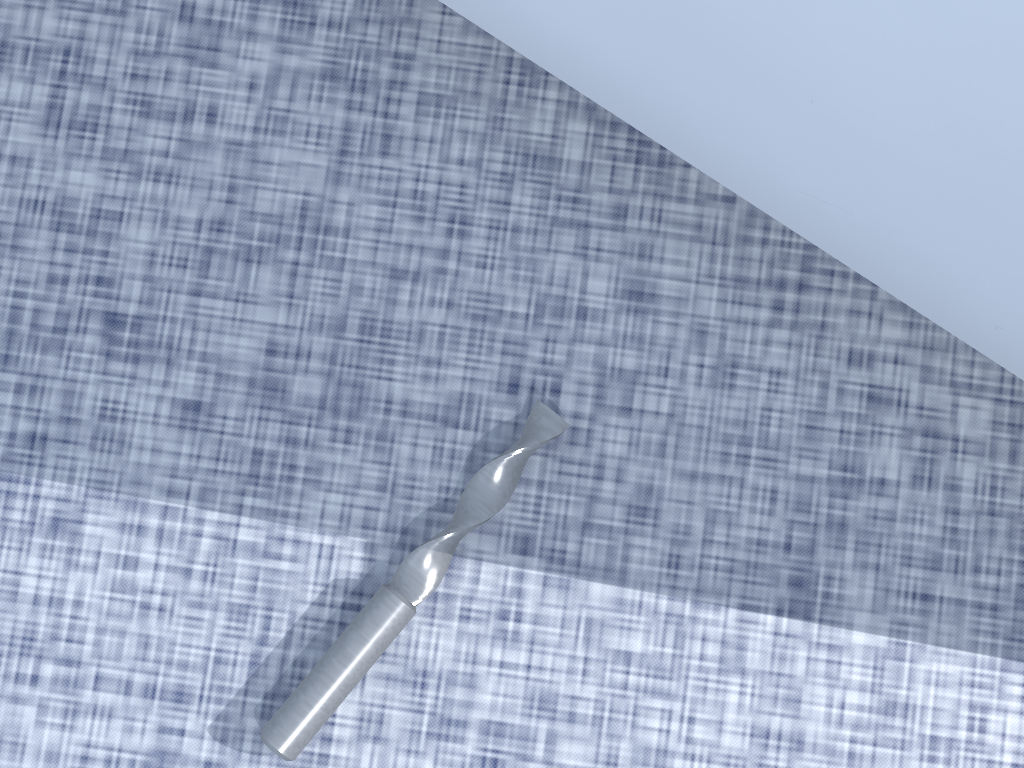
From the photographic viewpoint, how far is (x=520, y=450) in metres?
0.341

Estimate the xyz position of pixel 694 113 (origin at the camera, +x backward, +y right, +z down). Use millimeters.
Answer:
(-331, 37, -54)

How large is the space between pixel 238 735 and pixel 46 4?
165 millimetres

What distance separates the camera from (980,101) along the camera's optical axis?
252 millimetres

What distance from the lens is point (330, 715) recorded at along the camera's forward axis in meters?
0.336

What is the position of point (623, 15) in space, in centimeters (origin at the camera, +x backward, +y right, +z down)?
(-30.8, 2.1, -6.9)

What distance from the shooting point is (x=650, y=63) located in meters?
0.321

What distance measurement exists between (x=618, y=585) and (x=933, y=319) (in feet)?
0.290

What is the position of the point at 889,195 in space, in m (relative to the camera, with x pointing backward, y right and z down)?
(-0.307, 0.070, -0.035)

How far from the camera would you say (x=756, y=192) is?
35.0 cm

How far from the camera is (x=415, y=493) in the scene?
0.349m

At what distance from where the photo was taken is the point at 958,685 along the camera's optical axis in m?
0.343

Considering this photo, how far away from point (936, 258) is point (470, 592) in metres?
0.116

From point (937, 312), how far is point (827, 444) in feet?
0.118

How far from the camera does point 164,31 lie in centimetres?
36.4

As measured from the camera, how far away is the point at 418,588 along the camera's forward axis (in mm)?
339

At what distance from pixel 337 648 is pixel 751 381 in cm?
10.4
